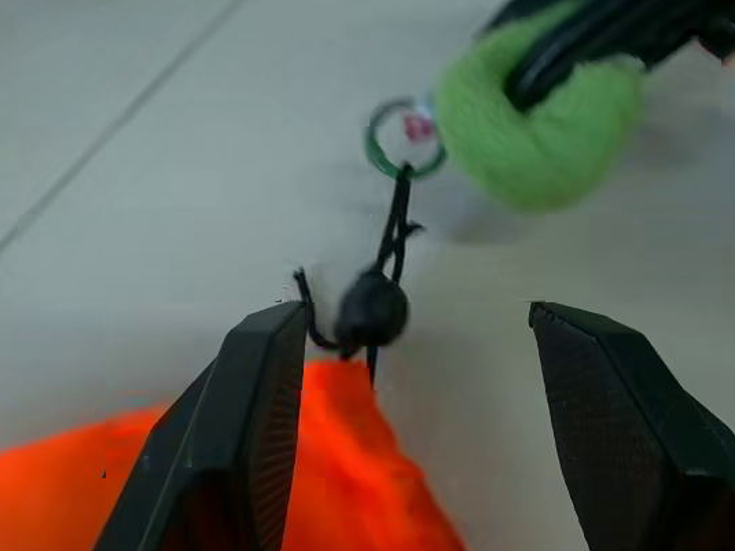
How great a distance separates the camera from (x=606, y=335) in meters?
0.077

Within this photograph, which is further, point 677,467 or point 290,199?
point 290,199

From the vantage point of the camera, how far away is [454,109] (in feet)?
0.417

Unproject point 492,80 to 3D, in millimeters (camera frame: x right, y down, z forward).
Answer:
(30, -48, 133)

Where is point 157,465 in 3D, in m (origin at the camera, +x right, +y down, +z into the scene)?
(-0.024, 0.022, 0.062)

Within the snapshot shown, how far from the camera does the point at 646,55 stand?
0.134 metres

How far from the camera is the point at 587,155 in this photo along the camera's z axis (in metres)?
0.120

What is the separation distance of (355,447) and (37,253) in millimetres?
133

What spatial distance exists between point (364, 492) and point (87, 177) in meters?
0.161

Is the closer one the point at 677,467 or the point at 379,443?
the point at 677,467

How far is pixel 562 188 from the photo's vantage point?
0.123m

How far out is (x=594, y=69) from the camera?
0.126m

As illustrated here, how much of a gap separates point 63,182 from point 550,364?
18.7 cm

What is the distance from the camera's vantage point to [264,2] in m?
0.274

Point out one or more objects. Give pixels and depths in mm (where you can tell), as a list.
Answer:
- black bead (372, 311): 129 mm
- small green ring (407, 138)

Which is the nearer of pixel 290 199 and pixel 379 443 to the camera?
pixel 379 443

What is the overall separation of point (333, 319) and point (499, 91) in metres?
0.071

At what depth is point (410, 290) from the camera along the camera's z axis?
0.150 m
